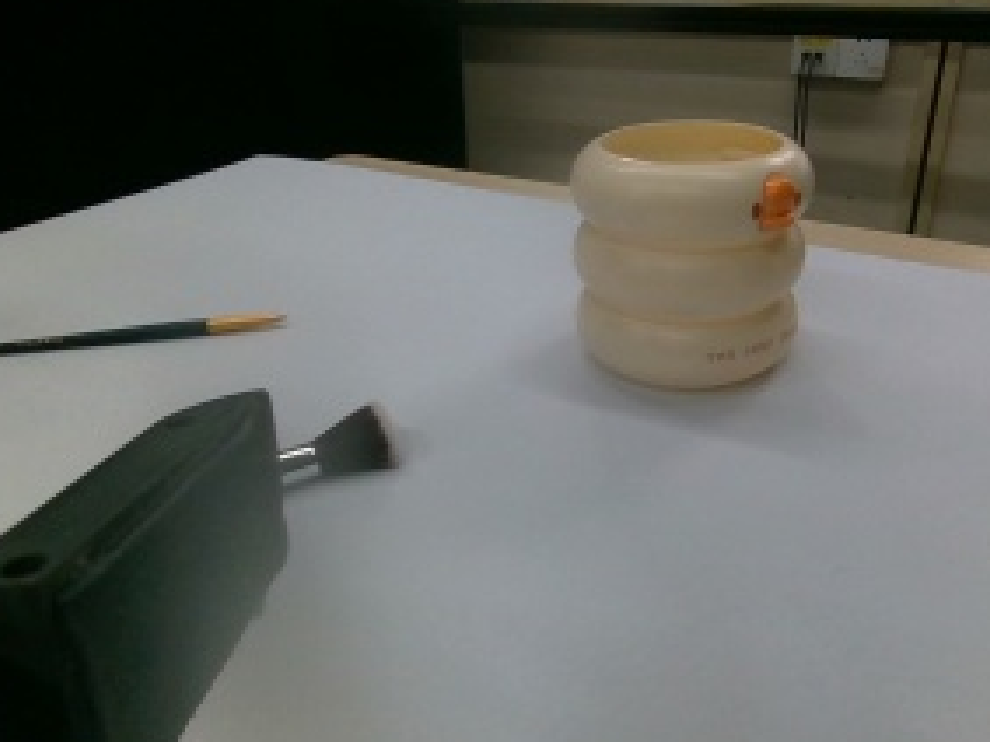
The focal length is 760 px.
Q: Does a leftward nudge carry the cream ringed holder cup at 690,187 away from the centre or toward the centre of the image?
A: Toward the centre.
Q: If the arm must approach the cream ringed holder cup at 690,187 from the side without crossing over the brush at 351,449 in the image, should it come from the left or right?
A: Right.
